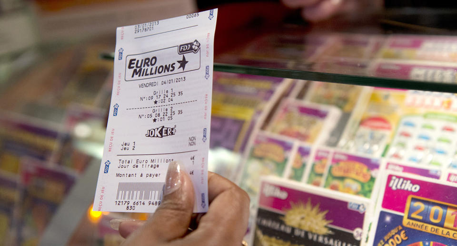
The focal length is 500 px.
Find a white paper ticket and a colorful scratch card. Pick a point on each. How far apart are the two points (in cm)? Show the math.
White paper ticket: at (157, 112), depth ≈ 41.0 cm
Colorful scratch card: at (304, 121), depth ≈ 55.9 cm
Offset across the image ≈ 14.2 cm
Depth offset = 55.9 − 41.0 = 14.9 cm
Total distance = √(offset across the image² + depth offset²) = √(14.2² + 14.9²) = 20.6 cm
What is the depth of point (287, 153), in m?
0.533
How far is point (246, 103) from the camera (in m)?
0.610
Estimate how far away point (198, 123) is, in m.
0.391
